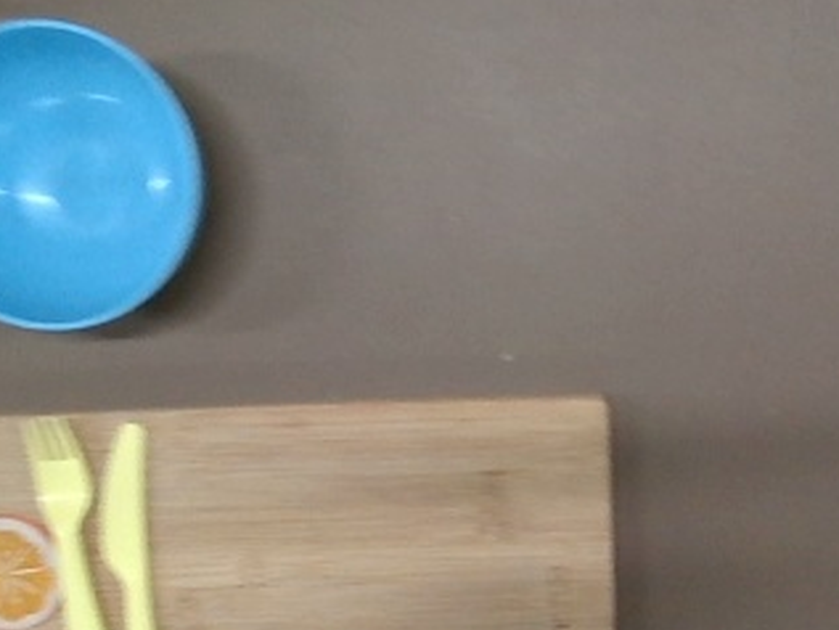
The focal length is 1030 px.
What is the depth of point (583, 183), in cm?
49.8
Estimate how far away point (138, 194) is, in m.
0.488
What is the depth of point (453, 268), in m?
0.504
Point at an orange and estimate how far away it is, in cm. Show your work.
Position in the image: (1, 573)
Endpoints: (2, 517), (2, 628)
Size in pixels = 628 - 517 = 111 px
Real size ≈ 5.7 cm
Distance = focal length × real size / size in pixels = 1030 × 5.7 / 111 = 52.9 cm
